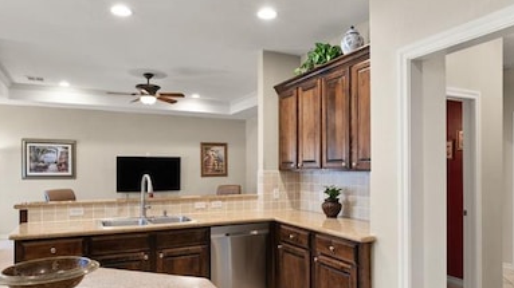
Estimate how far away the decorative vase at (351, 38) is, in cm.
300.6
